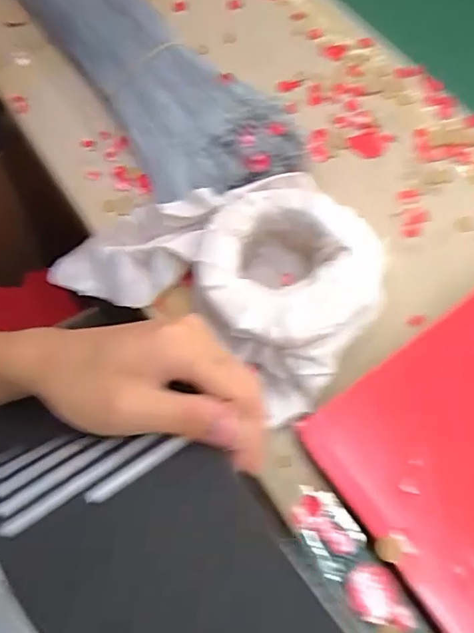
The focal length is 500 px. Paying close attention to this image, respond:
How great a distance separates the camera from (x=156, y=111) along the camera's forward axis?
0.41m

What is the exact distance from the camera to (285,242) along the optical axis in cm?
37.7

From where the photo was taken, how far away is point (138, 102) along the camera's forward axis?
0.42m

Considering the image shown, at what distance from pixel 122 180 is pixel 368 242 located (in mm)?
226

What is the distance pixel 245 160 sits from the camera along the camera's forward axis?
15.47 inches

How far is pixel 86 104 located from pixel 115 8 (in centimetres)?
9.0

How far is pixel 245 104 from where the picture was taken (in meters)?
0.40

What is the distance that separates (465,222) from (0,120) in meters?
0.73

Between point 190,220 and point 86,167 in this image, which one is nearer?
point 190,220

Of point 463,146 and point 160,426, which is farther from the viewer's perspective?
point 463,146

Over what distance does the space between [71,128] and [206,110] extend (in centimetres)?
14.1

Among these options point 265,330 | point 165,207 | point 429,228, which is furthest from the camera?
point 429,228

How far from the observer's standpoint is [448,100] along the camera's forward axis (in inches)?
17.53

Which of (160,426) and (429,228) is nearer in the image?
(160,426)

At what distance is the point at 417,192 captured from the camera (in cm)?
41.6

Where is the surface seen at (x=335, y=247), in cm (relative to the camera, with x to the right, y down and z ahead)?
(6.7, -4.8, 33.4)

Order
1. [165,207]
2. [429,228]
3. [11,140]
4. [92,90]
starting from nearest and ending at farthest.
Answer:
1. [165,207]
2. [429,228]
3. [92,90]
4. [11,140]

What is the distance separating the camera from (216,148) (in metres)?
0.39

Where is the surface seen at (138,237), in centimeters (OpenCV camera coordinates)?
(-7.7, -6.4, 39.0)

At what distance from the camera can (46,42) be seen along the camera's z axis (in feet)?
1.63

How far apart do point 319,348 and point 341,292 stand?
39 millimetres

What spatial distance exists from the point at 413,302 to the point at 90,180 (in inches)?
11.55

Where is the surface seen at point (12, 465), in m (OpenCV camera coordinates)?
(-0.118, 0.077, 0.272)
